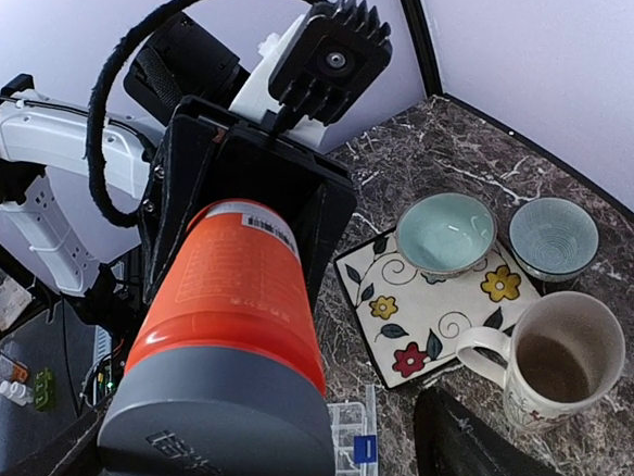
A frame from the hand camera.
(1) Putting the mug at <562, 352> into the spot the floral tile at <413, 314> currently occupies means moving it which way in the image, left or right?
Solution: Left.
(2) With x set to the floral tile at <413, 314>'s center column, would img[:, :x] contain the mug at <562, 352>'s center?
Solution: No.
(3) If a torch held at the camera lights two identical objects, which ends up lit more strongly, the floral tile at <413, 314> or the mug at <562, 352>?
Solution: The mug.
